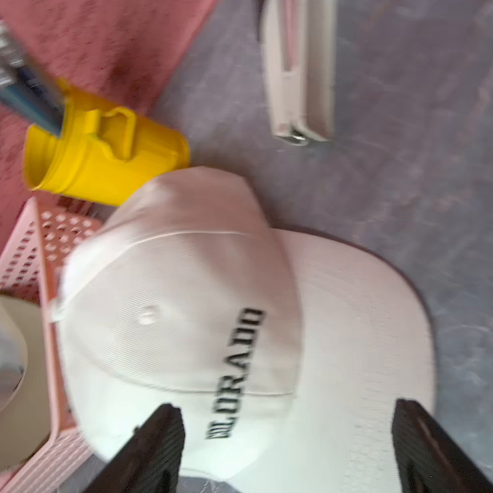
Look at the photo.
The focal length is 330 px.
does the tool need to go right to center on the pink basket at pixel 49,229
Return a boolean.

False

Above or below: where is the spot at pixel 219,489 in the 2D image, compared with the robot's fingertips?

Below.

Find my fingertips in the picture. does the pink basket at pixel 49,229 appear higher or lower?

Higher.

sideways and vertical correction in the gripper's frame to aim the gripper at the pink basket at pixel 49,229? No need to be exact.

26 centimetres to the left; 8 centimetres down.

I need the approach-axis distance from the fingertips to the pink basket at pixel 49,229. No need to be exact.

27 centimetres.

